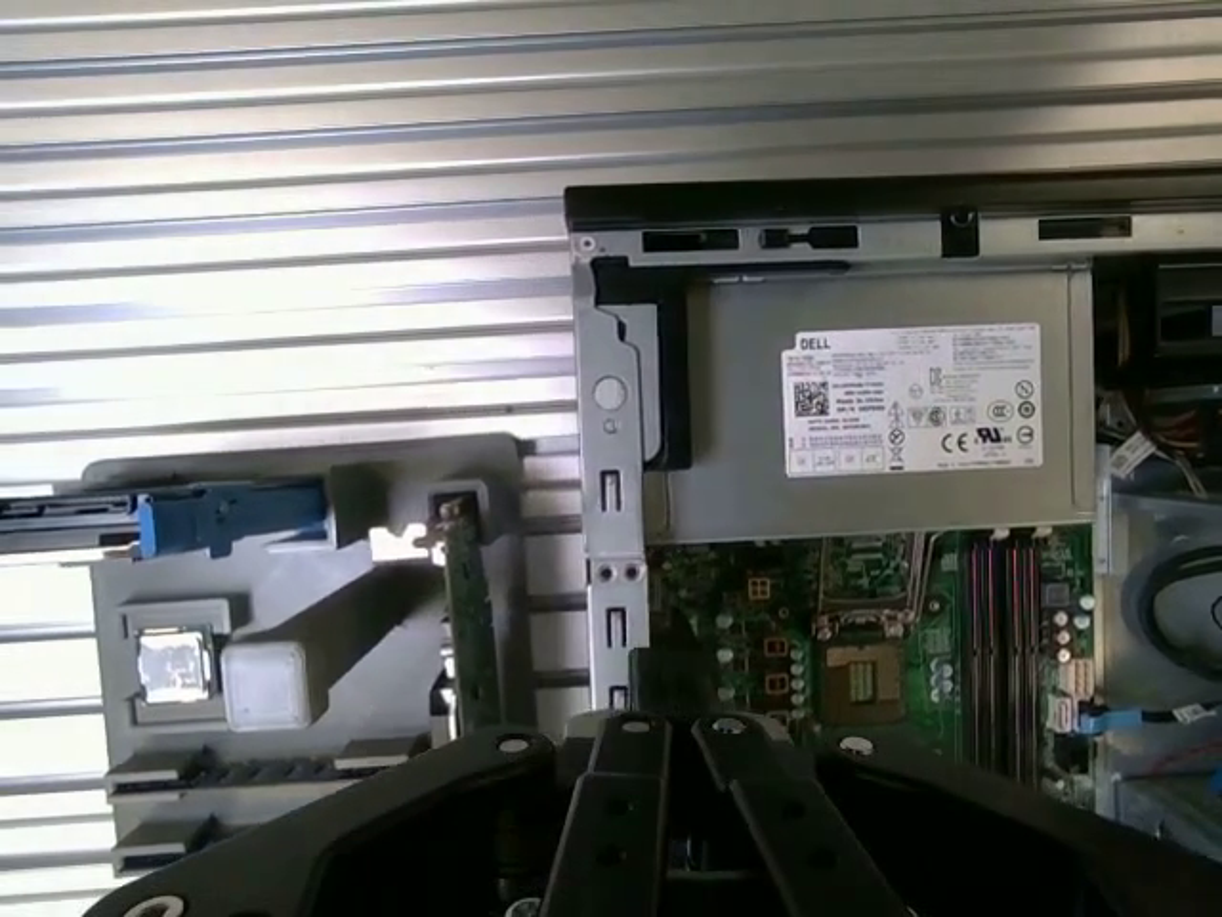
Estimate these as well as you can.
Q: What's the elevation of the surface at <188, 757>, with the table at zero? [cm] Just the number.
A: 1.7
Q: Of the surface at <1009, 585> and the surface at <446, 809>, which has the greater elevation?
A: surface at <446, 809>
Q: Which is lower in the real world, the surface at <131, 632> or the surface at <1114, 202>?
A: surface at <131, 632>
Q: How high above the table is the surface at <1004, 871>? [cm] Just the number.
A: 29.0
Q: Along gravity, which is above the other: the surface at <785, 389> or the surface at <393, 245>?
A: surface at <785, 389>
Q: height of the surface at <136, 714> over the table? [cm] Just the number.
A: 1.6
